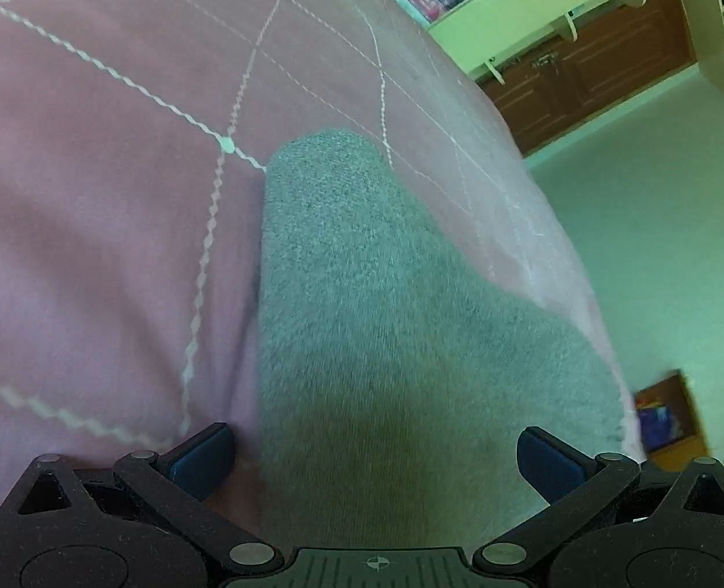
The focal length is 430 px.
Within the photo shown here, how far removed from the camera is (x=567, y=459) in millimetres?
101

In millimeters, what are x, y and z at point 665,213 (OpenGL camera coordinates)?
(1746, 510, -2041)

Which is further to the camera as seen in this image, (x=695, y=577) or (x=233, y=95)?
(x=233, y=95)

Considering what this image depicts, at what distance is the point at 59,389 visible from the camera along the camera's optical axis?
0.278 ft

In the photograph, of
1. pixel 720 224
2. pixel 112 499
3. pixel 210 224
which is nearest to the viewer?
pixel 112 499

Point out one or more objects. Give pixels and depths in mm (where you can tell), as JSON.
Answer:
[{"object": "pink quilted bedspread", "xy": [63, 217], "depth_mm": 105}, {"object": "wooden door", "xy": [598, 61], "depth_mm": 2049}, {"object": "grey pants", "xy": [379, 320]}]

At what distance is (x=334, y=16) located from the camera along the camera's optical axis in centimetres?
42.9

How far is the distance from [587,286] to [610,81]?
2146 mm

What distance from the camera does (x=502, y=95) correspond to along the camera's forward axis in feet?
7.485

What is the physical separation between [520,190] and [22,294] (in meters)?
0.808

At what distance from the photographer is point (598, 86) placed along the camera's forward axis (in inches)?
87.16

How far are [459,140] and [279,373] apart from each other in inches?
20.09

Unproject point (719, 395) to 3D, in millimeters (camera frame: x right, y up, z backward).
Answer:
(1815, -473, -1595)

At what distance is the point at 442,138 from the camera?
0.491 m

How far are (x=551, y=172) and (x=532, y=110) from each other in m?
0.498

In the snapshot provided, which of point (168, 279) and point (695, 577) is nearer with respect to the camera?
point (695, 577)

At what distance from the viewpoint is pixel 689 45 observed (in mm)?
1836

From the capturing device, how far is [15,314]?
0.271 feet
